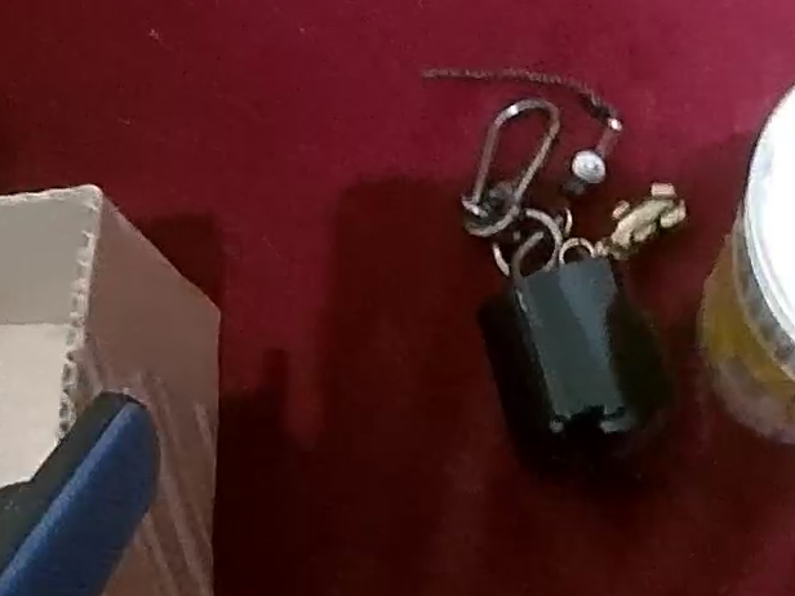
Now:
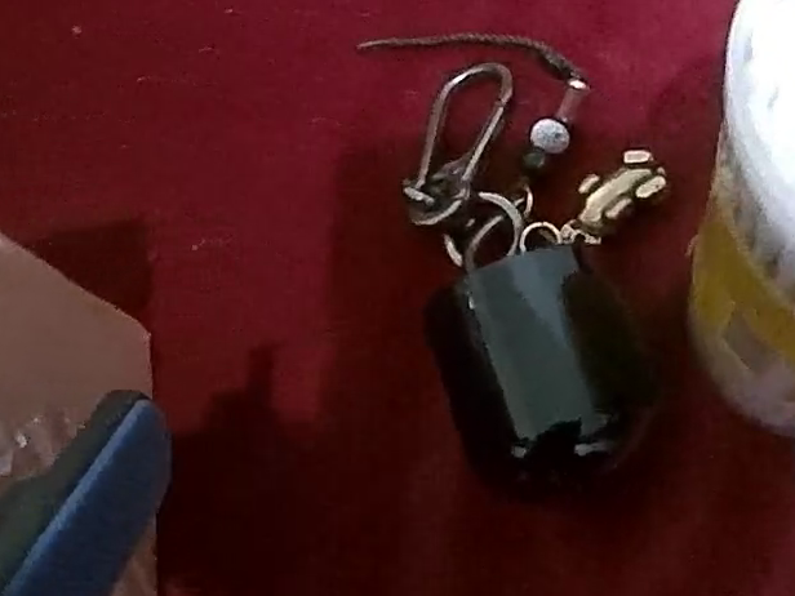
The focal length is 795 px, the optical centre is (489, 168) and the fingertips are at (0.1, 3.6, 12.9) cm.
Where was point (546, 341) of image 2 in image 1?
[587, 341]
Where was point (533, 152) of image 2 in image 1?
[574, 181]
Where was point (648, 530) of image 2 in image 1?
[658, 525]
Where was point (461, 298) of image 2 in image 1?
[514, 302]
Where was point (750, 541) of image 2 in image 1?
[741, 533]
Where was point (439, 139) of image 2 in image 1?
[493, 162]
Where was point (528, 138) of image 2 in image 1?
[570, 167]
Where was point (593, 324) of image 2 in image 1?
[623, 334]
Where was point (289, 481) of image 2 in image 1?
[342, 455]
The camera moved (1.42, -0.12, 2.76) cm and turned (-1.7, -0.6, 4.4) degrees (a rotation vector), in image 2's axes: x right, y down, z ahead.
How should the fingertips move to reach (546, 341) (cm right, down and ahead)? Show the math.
Match in image 1: (587, 341)
Lens distortion: small
Without the rotation = (587, 341) rotated by (1.7, 0.6, -4.4) degrees = (607, 308)
Parallax in x = 607 - 546 = 61 px
Pixels from centre = 607 - 489 = 118 px
Depth = (focal length * move right - pixels from centre * move ahead) / parallax = (795 * 1.42 - 118 * 2.76) / 61 = (1128.9 - 325.68) / 61 = 803.22 / 61 = 13.2 cm
Right of the camera = (x - centre x) * depth / focal length = (546 - 489) * 13.2 / 795 = 0.9 cm
Down from the camera = (y - centre y) * depth / focal length = (341 - 168) * 13.2 / 795 = 2.9 cm
From the fingertips = (right, down, depth) - fingertips = (0.9, 2.9, 13.2) - (0.1, 3.6, 12.9) = (0.8, -0.7, 0.3) cm
If I closed now, would that point be between the fingertips? yes
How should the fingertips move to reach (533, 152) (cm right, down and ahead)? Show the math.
Match in image 1: (574, 181)
Lens distortion: small
Without the rotation = (574, 181) rotated by (1.7, 0.6, -4.4) degrees = (582, 151)
Parallax in x = 582 - 533 = 49 px
Pixels from centre = 582 - 489 = 93 px
Depth = (focal length * move right - pixels from centre * move ahead) / parallax = (795 * 1.42 - 93 * 2.76) / 49 = (1128.9 - 256.68) / 49 = 872.22 / 49 = 17.8 cm
Right of the camera = (x - centre x) * depth / focal length = (533 - 489) * 17.8 / 795 = 1.0 cm
Down from the camera = (y - centre y) * depth / focal length = (152 - 168) * 17.8 / 795 = -0.4 cm
From the fingertips = (right, down, depth) - fingertips = (1.0, -0.4, 17.8) - (0.1, 3.6, 12.9) = (0.9, -4.0, 4.9) cm
If I closed now, would that point be between the fingertips? no
